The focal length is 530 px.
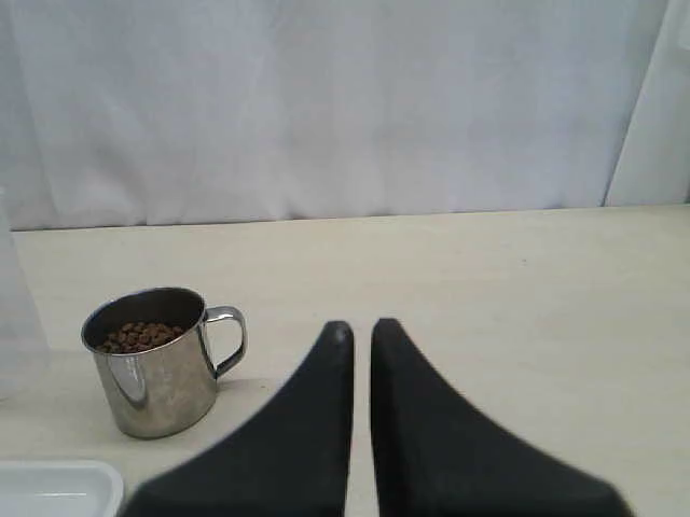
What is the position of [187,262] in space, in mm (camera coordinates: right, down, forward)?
(-186, 29, 632)

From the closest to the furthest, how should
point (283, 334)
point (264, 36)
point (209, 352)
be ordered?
point (209, 352), point (283, 334), point (264, 36)

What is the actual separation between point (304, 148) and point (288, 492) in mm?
647

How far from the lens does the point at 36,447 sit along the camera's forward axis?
38.5 cm

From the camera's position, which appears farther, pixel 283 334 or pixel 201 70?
pixel 201 70

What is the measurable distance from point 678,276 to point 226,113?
21.33 inches

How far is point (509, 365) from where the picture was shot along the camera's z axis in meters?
0.445

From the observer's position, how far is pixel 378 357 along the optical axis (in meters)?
0.098

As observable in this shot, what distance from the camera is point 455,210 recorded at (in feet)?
2.381

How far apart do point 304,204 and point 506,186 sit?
270 millimetres

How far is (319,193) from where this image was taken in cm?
71.4

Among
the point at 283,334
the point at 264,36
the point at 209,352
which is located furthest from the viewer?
the point at 264,36

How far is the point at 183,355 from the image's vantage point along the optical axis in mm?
363

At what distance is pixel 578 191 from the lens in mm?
712

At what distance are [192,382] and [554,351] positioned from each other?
0.300 metres

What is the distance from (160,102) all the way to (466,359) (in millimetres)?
472

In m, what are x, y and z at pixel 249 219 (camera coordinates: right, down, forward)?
(-0.130, -0.026, 0.732)

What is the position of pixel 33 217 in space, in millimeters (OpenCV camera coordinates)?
(-427, -29, 740)

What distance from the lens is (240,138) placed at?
2.220ft

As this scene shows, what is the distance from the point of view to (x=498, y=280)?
56.7 centimetres

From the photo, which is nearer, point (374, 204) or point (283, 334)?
point (283, 334)

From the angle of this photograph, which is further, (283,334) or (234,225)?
(234,225)

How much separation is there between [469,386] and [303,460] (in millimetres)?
389
